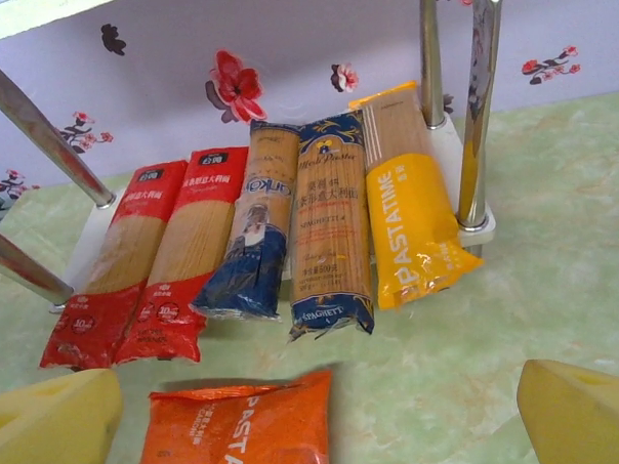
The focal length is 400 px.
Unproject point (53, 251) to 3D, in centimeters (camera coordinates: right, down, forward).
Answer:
(-41.3, 3.2, 64.1)

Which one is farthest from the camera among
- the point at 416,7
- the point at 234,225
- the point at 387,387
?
the point at 416,7

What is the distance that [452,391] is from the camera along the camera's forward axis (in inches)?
13.85

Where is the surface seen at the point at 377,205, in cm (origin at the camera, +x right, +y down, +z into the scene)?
(6.7, -2.6, 39.1)

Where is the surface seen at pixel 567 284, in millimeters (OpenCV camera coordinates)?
(250, 51, 382)

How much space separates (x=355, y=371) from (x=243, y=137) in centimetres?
41.5

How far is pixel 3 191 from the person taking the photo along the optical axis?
2.639 feet

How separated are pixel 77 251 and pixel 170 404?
0.822ft

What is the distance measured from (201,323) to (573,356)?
333 millimetres

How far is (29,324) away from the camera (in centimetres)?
55.2

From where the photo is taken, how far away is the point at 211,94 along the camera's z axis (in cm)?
59.0

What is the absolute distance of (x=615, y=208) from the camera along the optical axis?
1.368 ft

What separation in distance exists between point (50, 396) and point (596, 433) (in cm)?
10.0

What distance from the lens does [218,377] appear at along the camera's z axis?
423mm

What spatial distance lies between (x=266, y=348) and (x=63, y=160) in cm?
34.8

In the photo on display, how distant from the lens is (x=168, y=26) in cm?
51.9

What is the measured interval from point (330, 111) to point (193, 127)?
224 mm

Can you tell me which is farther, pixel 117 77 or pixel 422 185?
pixel 117 77

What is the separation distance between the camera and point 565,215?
0.43 metres

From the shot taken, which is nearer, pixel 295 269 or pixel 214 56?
pixel 295 269

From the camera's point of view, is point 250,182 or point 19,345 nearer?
point 250,182

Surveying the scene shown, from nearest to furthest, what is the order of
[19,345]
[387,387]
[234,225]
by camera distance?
[387,387] → [234,225] → [19,345]

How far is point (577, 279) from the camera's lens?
1.254 ft
